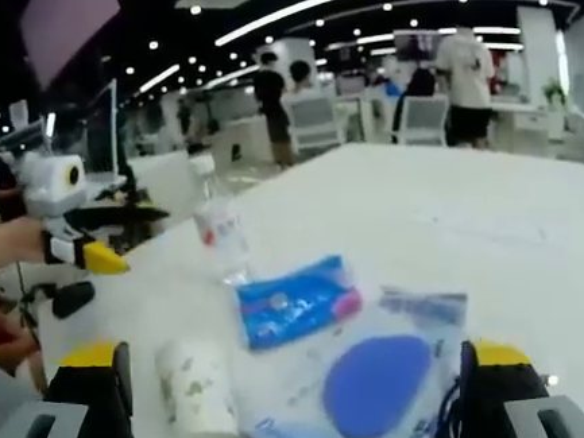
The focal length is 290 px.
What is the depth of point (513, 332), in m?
0.206
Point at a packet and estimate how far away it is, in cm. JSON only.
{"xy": [298, 301], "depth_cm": 30.3}
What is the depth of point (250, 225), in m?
0.567
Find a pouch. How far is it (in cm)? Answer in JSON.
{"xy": [375, 388], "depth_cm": 19.1}
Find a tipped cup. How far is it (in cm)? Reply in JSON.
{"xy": [196, 396], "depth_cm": 16.5}
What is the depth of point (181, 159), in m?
1.954
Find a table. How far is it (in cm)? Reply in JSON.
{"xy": [529, 227], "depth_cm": 35.4}
